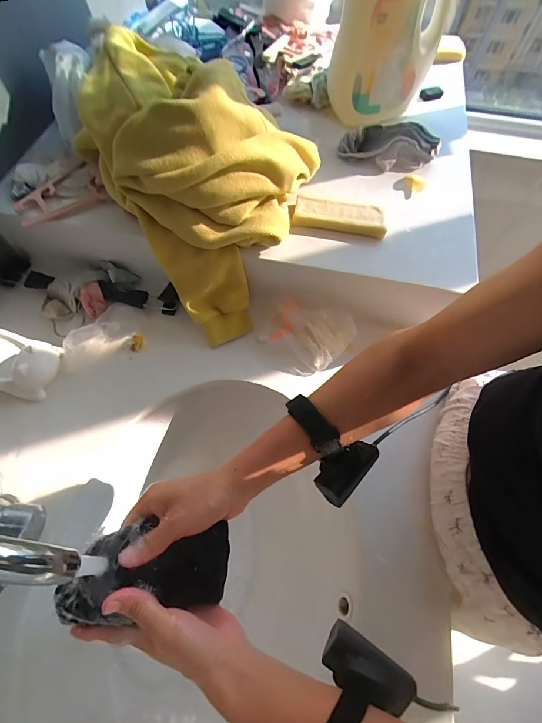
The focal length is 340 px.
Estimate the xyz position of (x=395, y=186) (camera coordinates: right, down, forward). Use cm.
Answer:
(19.4, -27.3, 53.2)

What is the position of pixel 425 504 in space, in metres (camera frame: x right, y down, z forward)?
(0.200, 0.184, 0.440)

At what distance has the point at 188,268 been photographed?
18.71 inches

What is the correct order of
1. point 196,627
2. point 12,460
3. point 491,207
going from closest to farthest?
point 196,627 < point 12,460 < point 491,207

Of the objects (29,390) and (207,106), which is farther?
(29,390)

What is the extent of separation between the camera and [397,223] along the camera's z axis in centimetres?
48.5

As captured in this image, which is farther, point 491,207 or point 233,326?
point 491,207

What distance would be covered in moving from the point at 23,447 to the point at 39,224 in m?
0.316

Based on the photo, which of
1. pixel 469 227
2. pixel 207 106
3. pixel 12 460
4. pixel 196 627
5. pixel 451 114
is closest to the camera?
pixel 196 627

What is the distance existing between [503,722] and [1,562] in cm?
139.0

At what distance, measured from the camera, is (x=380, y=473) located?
18.11 inches

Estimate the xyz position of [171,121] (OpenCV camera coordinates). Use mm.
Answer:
(-111, -266, 379)

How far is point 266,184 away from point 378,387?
0.285 meters

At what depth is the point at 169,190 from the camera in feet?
1.322

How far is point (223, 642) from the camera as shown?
28.5cm

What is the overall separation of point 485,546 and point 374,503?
0.144 metres

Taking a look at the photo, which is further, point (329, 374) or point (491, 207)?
point (491, 207)

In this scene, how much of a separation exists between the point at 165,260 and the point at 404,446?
1.346 feet

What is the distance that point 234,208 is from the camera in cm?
42.2

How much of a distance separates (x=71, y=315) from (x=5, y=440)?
19.5 cm

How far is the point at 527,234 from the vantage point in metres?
1.280

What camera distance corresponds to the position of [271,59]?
66.5cm

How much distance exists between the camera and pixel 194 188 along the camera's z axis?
0.398 meters
